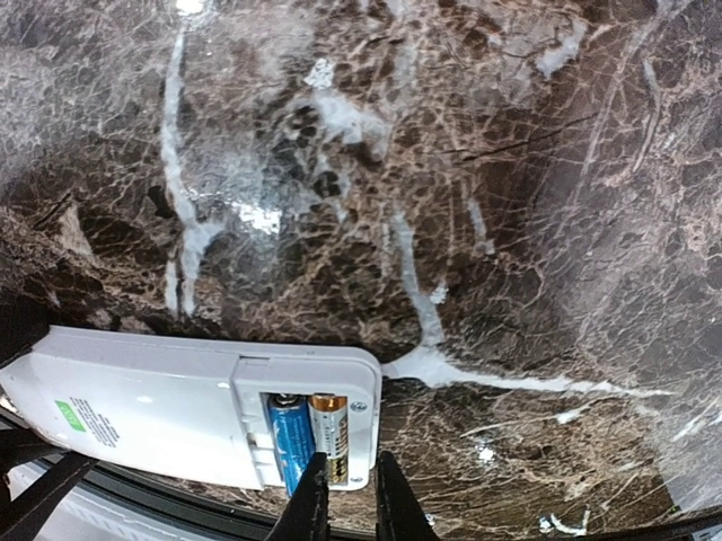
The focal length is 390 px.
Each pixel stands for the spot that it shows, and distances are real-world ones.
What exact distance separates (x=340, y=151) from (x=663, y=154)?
0.250 feet

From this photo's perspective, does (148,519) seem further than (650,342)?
Yes

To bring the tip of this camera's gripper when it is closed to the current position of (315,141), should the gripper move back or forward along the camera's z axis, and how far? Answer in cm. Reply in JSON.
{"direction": "back", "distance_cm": 1.9}

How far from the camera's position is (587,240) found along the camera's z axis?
80 mm

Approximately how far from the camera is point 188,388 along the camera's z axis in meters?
0.09

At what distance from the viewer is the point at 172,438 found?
98mm

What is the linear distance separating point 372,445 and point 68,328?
9.8 centimetres

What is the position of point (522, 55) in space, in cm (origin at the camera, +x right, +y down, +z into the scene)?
(3.4, -4.2, 6.2)

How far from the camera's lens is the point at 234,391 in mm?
88

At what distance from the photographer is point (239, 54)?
0.07 metres

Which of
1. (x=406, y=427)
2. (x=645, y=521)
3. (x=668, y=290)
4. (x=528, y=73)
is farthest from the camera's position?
(x=645, y=521)

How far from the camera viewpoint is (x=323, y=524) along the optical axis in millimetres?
61

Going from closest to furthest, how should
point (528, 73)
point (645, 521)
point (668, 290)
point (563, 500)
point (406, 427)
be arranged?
1. point (528, 73)
2. point (668, 290)
3. point (406, 427)
4. point (563, 500)
5. point (645, 521)

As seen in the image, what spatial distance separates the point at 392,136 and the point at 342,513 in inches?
2.93

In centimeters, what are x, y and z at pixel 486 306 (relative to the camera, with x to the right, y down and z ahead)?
(3.3, 0.8, 9.0)

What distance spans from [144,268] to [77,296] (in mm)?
32

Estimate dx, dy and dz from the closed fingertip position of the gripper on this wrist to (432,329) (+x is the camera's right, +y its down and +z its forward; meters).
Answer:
(0.020, -0.037, 0.001)

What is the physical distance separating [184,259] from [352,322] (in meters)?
0.04

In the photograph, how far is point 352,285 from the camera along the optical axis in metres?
0.09

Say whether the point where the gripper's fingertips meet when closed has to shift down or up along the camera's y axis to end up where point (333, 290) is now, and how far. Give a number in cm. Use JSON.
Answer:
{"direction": "up", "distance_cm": 4.7}

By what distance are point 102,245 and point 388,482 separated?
92 millimetres

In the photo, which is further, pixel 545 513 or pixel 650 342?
pixel 545 513

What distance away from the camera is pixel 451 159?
7.4cm

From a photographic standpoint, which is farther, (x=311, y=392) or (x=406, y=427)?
(x=406, y=427)

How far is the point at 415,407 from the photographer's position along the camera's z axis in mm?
109

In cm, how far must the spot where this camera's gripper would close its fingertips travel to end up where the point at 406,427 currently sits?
2.6

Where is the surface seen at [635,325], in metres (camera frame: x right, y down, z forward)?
(0.083, 0.016, 0.090)
